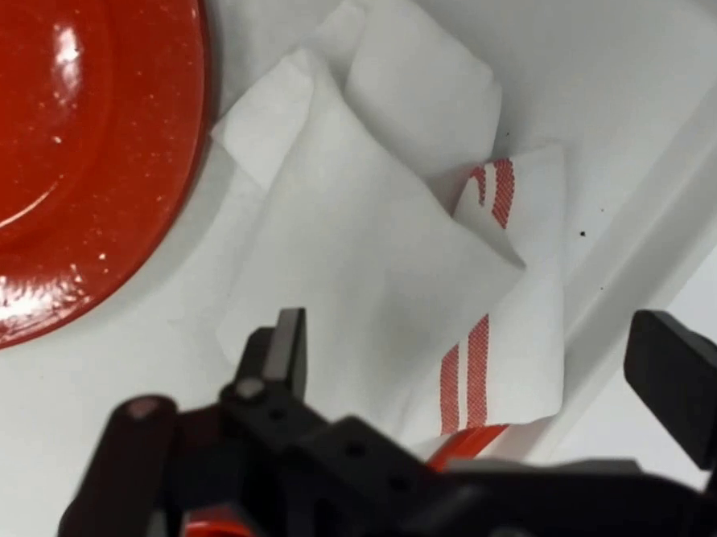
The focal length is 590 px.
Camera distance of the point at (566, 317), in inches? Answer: 12.5 inches
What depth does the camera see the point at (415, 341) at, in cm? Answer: 20.6 centimeters
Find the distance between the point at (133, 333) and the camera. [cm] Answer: 28.9 centimeters
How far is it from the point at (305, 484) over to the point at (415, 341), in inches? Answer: 4.6 inches
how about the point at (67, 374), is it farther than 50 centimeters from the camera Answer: no
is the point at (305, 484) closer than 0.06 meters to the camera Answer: no
